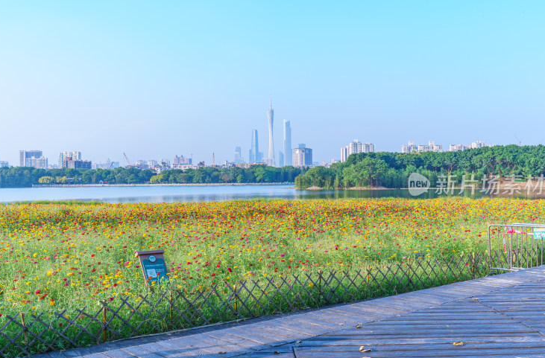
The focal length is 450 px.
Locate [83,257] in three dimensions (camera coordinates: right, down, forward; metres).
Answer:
(-3.66, 1.53, 8.74)

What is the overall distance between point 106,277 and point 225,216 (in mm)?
9652

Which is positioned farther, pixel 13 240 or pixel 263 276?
pixel 13 240

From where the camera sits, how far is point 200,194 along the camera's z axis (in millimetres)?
61789

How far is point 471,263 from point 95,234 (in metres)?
9.19

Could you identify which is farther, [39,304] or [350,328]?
[39,304]

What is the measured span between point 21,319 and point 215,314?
2.16 metres

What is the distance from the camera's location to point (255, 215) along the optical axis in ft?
55.8

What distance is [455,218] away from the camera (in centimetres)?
1606

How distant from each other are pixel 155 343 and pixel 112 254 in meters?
5.47

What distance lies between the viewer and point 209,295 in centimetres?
543

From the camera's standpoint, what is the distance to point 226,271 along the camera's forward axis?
818 centimetres

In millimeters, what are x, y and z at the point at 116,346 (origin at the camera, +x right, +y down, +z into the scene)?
(-1667, 1796, 4826)

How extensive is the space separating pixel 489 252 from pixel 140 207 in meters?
17.3

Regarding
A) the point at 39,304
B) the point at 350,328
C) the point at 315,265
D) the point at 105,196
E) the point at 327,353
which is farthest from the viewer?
the point at 105,196

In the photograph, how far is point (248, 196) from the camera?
2056 inches

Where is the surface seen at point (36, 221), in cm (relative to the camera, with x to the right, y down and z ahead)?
(-781, 141, 1497)

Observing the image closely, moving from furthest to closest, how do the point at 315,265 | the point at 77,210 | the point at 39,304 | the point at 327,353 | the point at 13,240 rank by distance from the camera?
1. the point at 77,210
2. the point at 13,240
3. the point at 315,265
4. the point at 39,304
5. the point at 327,353

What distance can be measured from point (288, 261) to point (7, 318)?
528 centimetres

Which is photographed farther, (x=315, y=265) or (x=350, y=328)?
(x=315, y=265)

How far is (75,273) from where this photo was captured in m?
7.47

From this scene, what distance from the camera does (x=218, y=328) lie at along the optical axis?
546 cm

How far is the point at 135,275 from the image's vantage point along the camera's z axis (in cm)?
709
